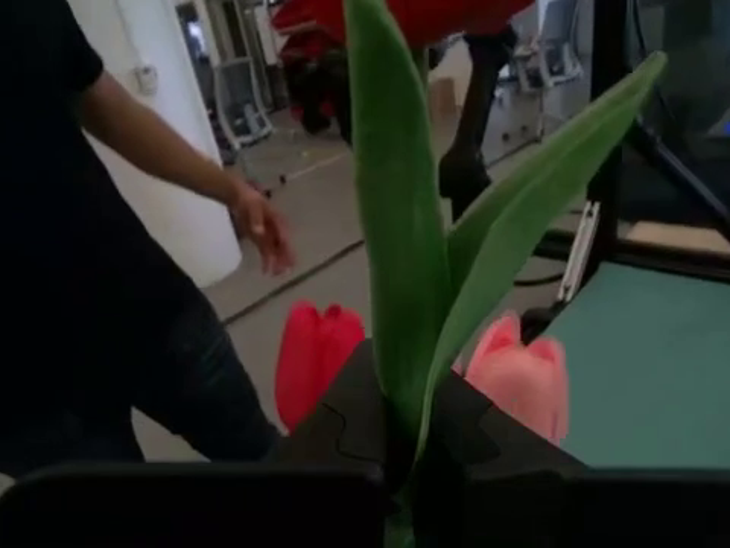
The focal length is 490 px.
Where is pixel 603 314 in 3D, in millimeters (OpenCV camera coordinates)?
(314, 54, 666)

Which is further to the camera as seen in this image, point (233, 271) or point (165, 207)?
point (233, 271)

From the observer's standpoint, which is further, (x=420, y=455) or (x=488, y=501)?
(x=420, y=455)

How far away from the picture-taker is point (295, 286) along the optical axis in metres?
2.805

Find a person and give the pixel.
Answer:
(38, 229)

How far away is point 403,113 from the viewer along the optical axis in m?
0.075

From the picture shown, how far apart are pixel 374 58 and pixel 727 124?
1277mm

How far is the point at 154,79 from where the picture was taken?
2.439 meters

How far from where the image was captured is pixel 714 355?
56.8 cm

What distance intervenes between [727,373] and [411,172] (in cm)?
61.2

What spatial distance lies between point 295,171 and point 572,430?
4.506 m

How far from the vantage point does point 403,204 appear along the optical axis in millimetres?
78

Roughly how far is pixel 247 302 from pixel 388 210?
2.739m

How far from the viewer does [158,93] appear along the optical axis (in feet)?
8.111

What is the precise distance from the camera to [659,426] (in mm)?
497

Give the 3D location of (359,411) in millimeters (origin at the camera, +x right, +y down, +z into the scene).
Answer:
(-1, 20, 71)

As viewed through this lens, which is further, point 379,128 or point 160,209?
point 160,209

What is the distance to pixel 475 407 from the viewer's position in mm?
74
